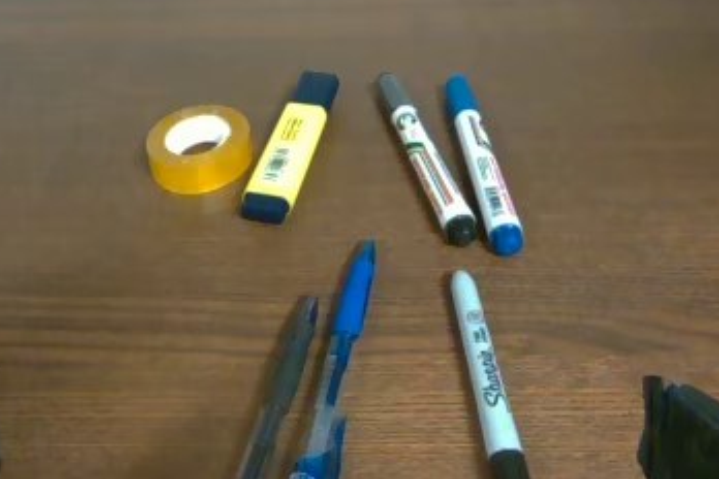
**Question:** How far is the yellow highlighter at column 292, row 145 beyond where the jaws currently end, along the gripper axis? I need it in m.
**Answer:** 0.260

**Question:** My fingers vs the yellow highlighter at column 292, row 145: how far apart, left to right? I need it in m. Positive means left.
**Answer:** 0.019

